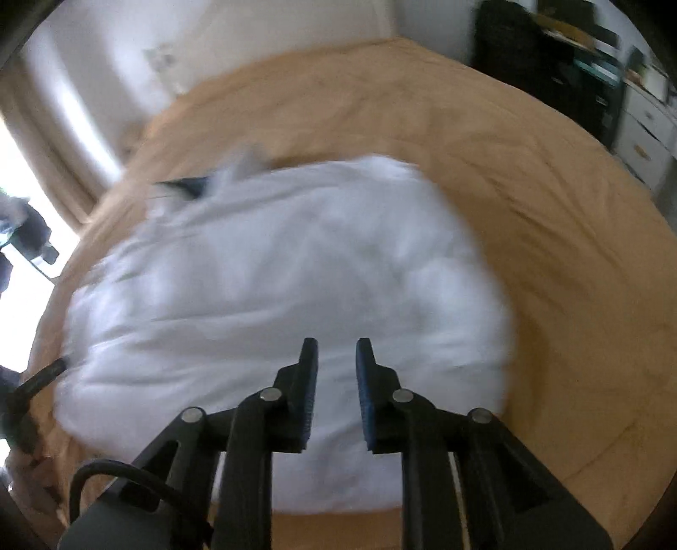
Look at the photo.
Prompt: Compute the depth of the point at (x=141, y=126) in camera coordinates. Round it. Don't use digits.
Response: one hundred fourteen centimetres

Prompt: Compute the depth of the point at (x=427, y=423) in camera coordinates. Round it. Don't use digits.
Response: six centimetres

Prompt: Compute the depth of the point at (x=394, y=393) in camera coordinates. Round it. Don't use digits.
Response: eight centimetres

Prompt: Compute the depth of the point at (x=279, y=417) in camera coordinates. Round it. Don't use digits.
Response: seven centimetres

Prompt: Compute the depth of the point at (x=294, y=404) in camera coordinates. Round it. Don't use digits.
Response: eight centimetres

